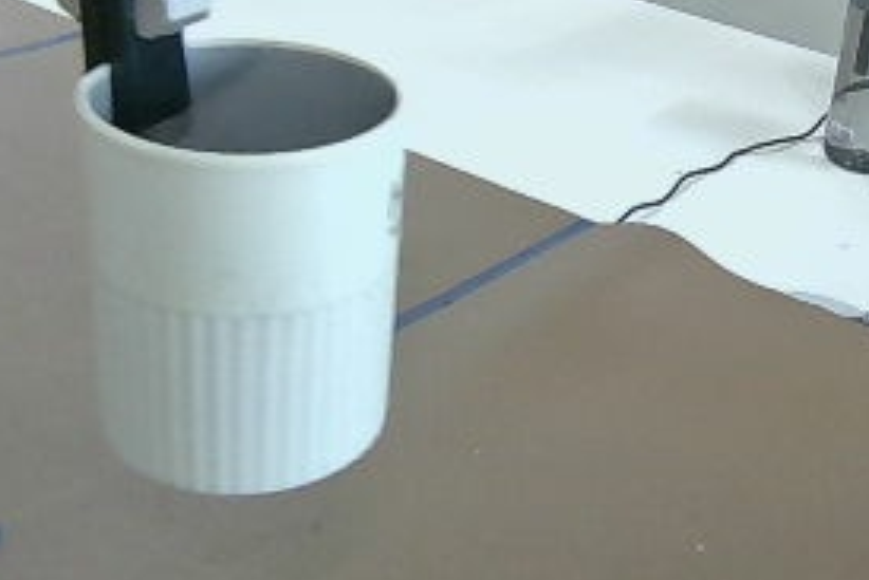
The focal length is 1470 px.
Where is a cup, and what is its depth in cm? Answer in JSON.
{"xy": [245, 223], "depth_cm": 34.5}
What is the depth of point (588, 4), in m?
1.533
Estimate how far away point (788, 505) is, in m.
0.571
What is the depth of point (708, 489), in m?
0.574
